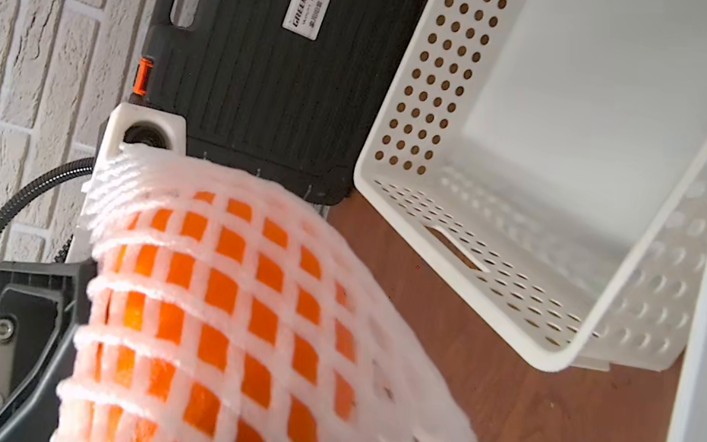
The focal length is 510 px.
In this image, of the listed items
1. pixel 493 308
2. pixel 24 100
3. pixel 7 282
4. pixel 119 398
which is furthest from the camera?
pixel 24 100

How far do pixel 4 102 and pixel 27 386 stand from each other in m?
0.528

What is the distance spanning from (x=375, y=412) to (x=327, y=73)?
508 mm

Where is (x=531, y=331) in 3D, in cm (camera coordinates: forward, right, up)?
(31.2, 9.0, -5.5)

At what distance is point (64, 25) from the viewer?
0.545 meters

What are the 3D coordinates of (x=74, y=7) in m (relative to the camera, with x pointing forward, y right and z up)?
(0.547, -0.335, 0.242)

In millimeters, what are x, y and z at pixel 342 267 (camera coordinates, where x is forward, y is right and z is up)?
(110, -3, -9)

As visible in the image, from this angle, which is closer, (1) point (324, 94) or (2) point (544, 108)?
(2) point (544, 108)

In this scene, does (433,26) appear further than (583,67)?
Yes

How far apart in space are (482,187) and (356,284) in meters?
0.376

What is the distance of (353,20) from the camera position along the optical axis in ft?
1.858

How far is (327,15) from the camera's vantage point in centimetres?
55.3

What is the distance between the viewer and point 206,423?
0.284ft

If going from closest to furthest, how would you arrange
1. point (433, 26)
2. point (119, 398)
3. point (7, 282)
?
point (119, 398), point (7, 282), point (433, 26)

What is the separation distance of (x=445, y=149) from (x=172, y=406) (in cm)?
44.6

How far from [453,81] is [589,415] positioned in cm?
25.9

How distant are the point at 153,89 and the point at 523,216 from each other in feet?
1.183

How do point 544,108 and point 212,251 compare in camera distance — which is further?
point 544,108

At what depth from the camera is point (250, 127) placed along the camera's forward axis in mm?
558

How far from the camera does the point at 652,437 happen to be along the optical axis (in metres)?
0.330

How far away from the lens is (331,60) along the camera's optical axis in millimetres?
570

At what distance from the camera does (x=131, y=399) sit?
0.086m

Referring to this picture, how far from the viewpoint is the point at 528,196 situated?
430mm
